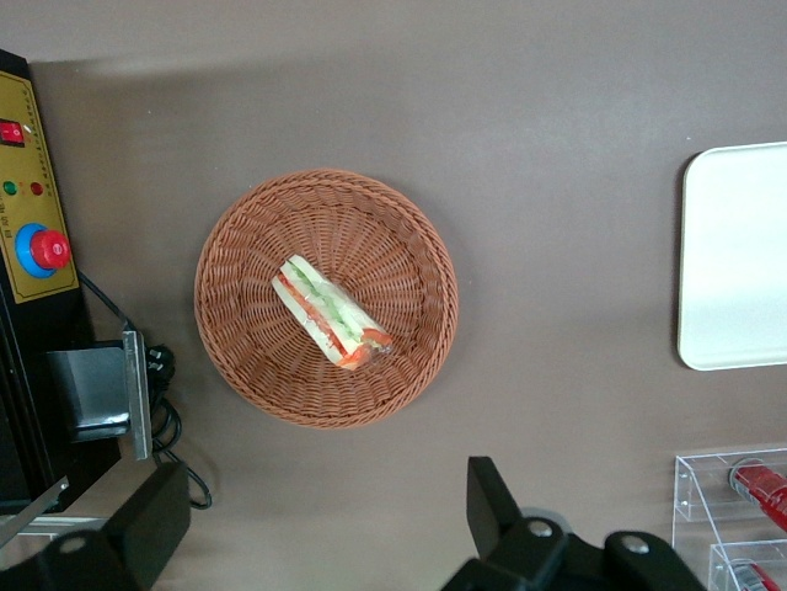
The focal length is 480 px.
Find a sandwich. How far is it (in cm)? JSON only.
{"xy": [333, 313], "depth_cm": 48.9}
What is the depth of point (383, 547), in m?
0.660
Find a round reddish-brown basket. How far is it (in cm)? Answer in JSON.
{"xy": [246, 357], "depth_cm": 57.1}
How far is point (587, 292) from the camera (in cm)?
57.9
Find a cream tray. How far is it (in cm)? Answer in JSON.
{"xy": [738, 259], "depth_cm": 56.6}
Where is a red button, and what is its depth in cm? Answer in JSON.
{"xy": [38, 246], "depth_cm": 50.4}
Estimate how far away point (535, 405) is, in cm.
61.2
